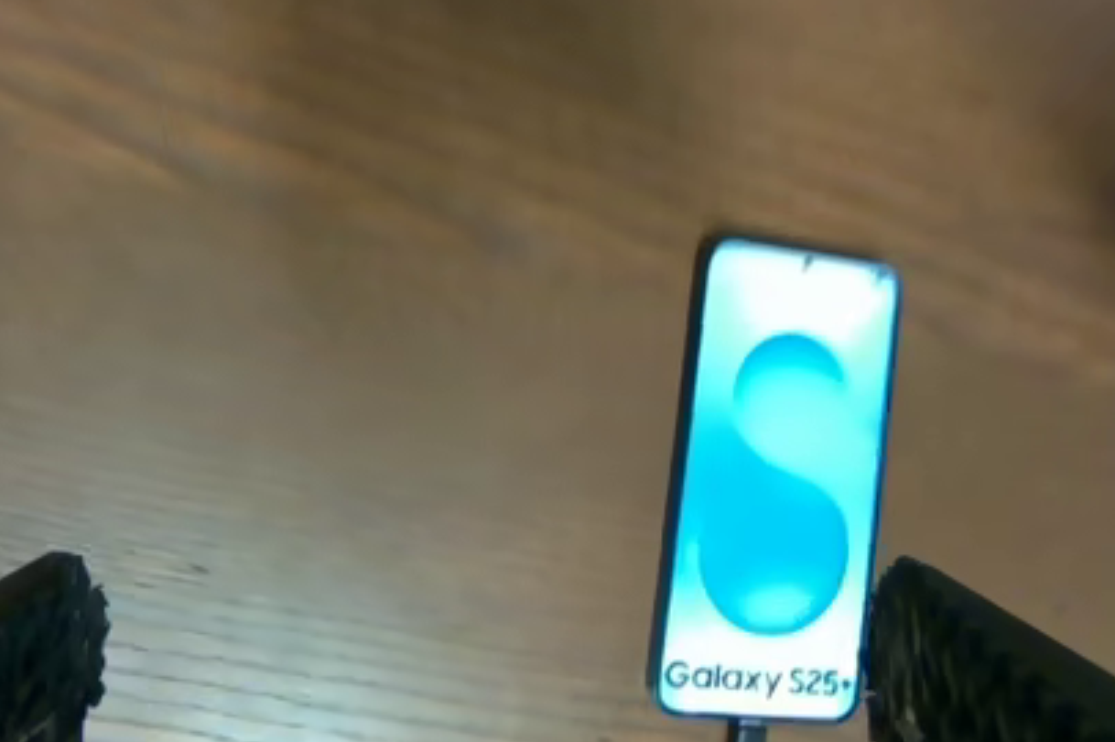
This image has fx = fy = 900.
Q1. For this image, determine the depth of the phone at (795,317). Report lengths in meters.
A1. Maybe 0.30 meters.

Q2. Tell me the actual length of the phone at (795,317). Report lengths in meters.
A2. About 0.16 meters, I think.

